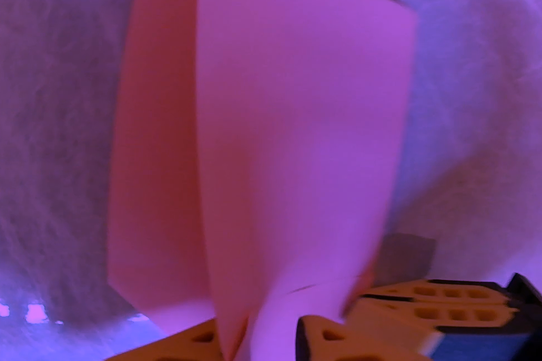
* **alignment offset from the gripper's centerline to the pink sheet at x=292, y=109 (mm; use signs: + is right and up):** +17, +40
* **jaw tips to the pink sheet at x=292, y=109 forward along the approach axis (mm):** 41
